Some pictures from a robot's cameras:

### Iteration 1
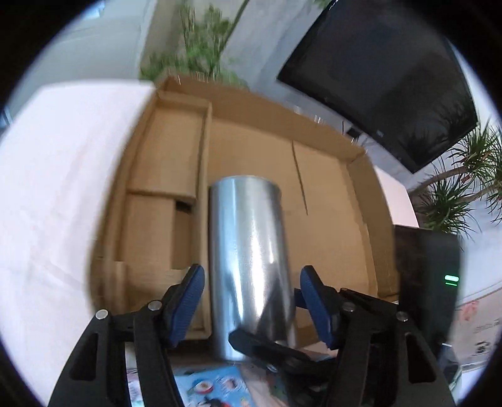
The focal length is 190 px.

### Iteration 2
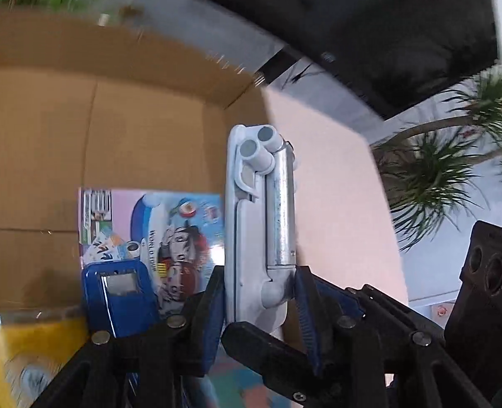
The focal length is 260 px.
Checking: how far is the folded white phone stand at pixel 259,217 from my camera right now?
It's about 4.7 inches away.
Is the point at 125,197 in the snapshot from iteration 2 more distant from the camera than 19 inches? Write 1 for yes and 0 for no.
0
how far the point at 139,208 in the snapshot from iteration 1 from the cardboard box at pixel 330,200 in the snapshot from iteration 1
About 11.8 inches.
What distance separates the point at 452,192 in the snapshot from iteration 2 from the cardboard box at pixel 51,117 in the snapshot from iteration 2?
Somewhere around 56.8 inches.
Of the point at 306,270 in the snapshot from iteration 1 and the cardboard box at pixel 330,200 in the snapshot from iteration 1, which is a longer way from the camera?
It would be the cardboard box at pixel 330,200 in the snapshot from iteration 1.
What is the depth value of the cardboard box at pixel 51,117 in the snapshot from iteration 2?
7.2 inches from the camera.
